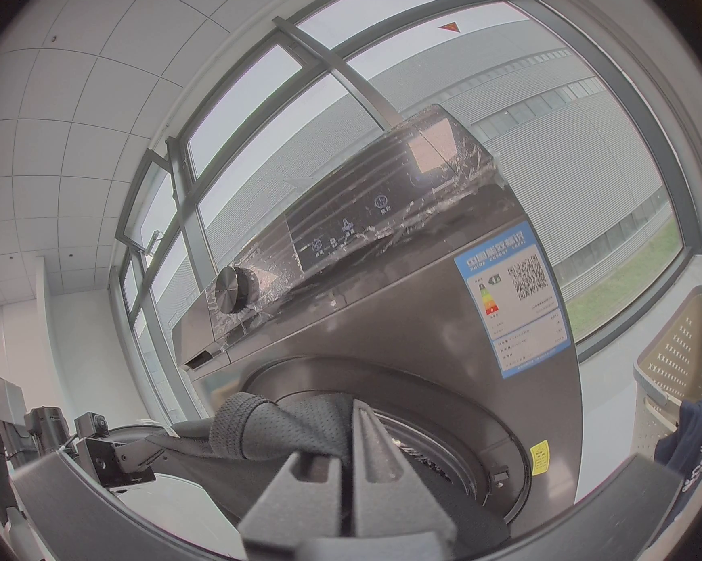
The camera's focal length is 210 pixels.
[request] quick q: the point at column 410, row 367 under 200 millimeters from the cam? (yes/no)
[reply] Yes
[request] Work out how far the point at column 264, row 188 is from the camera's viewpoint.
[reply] 1191 millimeters
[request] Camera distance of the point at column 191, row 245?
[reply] 1278 millimeters
